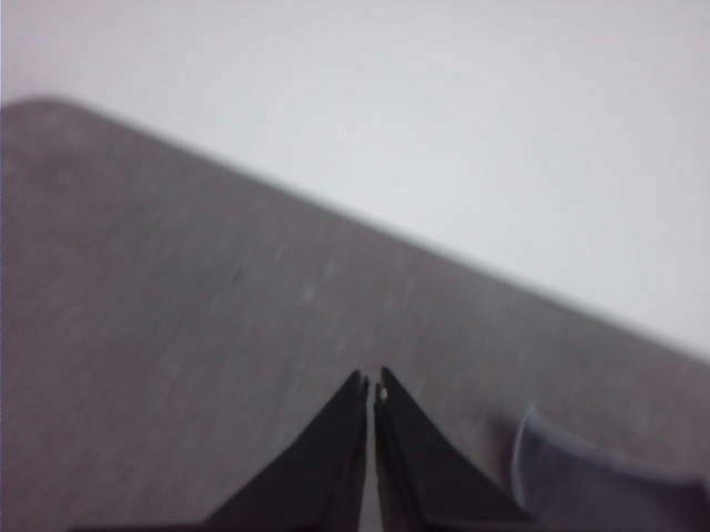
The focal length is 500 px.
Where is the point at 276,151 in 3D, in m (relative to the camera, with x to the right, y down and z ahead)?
(-0.136, -0.168, 0.740)

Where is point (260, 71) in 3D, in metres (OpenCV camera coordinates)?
(-0.148, -0.263, 0.685)

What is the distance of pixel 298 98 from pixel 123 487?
540 millimetres

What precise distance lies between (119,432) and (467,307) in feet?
1.580

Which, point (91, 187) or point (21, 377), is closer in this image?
point (21, 377)

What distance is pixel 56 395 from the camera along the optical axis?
1.098 feet

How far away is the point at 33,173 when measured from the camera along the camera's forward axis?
531 mm

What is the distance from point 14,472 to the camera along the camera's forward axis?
28.4 centimetres

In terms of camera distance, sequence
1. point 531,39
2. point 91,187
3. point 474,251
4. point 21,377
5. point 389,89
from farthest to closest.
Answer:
point 474,251 → point 389,89 → point 531,39 → point 91,187 → point 21,377

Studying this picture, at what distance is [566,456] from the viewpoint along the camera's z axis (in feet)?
1.670

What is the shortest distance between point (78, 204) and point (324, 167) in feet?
1.099

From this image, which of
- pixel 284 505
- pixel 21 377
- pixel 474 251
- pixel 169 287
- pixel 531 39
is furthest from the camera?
pixel 474 251

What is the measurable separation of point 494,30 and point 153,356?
53.8cm

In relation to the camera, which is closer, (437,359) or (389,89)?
(437,359)

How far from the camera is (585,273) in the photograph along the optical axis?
0.801m

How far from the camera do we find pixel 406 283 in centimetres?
69.1

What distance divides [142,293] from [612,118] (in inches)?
23.93

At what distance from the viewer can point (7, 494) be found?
10.73 inches

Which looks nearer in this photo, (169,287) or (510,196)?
(169,287)

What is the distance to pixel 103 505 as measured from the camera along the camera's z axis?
290mm

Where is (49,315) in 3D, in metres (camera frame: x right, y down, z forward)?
(-0.244, 0.038, 0.387)

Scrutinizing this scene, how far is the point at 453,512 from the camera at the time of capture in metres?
0.070

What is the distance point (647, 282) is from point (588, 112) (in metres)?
0.300
